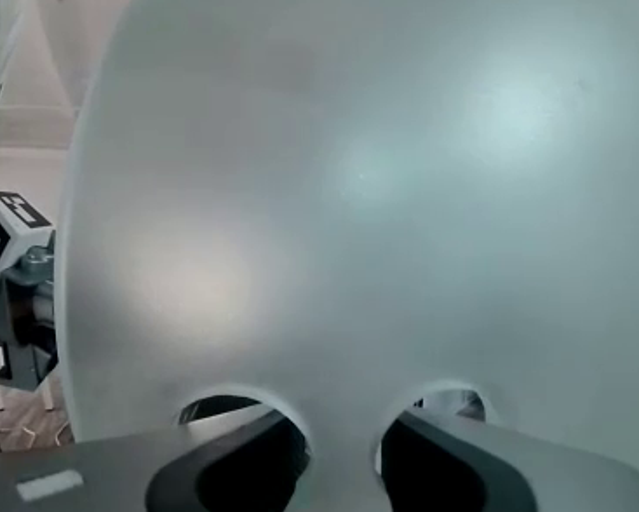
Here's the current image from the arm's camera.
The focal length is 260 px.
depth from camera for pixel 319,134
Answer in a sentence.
The camera is 10.6 cm from pixel 319,134.

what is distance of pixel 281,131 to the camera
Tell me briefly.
Roughly 10.7 cm from the viewpoint.

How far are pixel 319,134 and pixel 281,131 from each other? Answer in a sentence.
The distance is about 1.6 cm.

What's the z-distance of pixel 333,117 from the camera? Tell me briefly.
Close to 10.6 cm.

